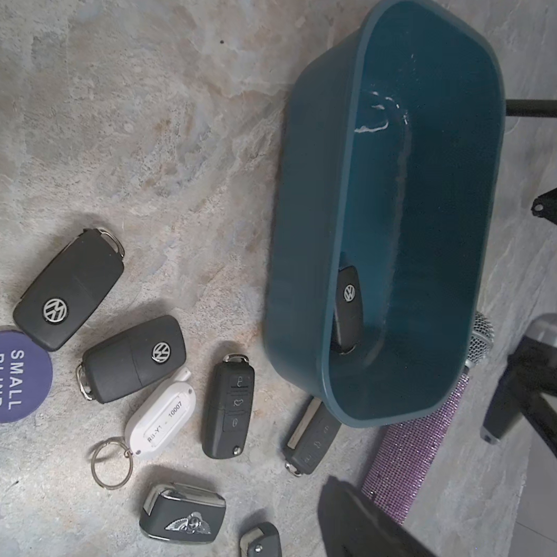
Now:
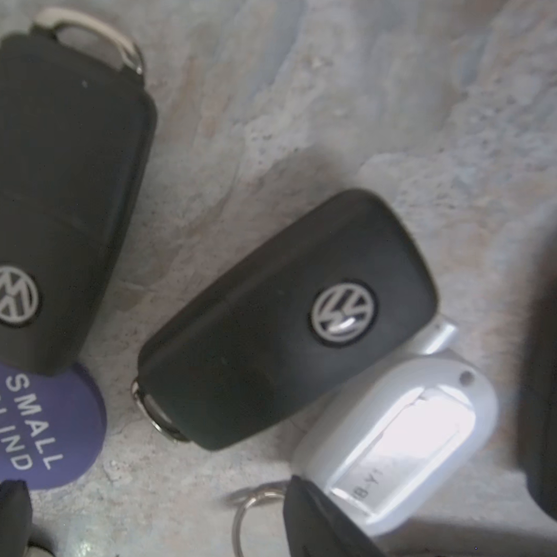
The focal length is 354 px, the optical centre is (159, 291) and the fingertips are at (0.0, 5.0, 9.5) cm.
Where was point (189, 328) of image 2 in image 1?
[111, 346]
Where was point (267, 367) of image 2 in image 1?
[137, 366]
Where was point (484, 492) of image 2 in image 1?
[189, 452]
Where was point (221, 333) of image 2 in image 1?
[123, 350]
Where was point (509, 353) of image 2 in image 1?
[202, 389]
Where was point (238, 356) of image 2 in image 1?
[127, 360]
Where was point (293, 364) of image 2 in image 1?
[144, 368]
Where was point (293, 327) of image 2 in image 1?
[147, 353]
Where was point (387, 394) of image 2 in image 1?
[167, 394]
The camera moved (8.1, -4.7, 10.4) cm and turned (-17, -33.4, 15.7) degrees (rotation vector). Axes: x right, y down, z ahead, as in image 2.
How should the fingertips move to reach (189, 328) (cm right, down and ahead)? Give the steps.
Match in image 1: (111, 346)
Lens distortion: small
With the camera's turn undone = (111, 346) rotated by (17, 33.4, -15.7) degrees = (331, 219)
Disparity in x = 331 − 189 = 142 px
Pixels from centre = 331 − 159 = 172 px
Depth = (focal length × move right − pixels from centre × move ahead) / disparity = (354 × 8.1 − 172 × 10.4) / 142 = (2867.4 − 1788.8) / 142 = 1078.6 / 142 = 7.6 cm
Right of the camera = (x − centre x) × depth / focal length = (189 − 159) × 7.6 / 354 = 0.6 cm
Down from the camera = (y − centre y) × depth / focal length = (328 − 291) × 7.6 / 354 = 0.8 cm
From the fingertips = (right, down, depth) − fingertips = (0.6, 0.8, 7.6) − (0.0, 5.0, 9.5) = (0.6, -4.2, -1.9) cm
Would closing now pinch that exact spot? no
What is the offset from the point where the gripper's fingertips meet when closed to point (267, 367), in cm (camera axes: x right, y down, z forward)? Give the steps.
Match in image 1: (137, 366)
Lens distortion: small
With the camera's turn undone = (137, 366) rotated by (17, 33.4, -15.7) degrees = (369, 233)
Disparity in y = 233 − 367 = -134 px
Pixels from centre = 233 − 291 = -58 px
Depth = (focal length × move down − pixels from centre × move ahead) / disparity = (354 × (-4.7) − (-58) × 10.4) / (-134) = (-1663.8 − (-603.2)) / (-134) = -1060.6 / (-134) = 7.9 cm
Right of the camera = (x − centre x) × depth / focal length = (267 − 159) × 7.9 / 354 = 2.4 cm
Down from the camera = (y − centre y) × depth / focal length = (367 − 291) × 7.9 / 354 = 1.7 cm
From the fingertips = (right, down, depth) − fingertips = (2.4, 1.7, 7.9) − (0.0, 5.0, 9.5) = (2.4, -3.3, -1.6) cm
Would closing now pinch that exact spot? no
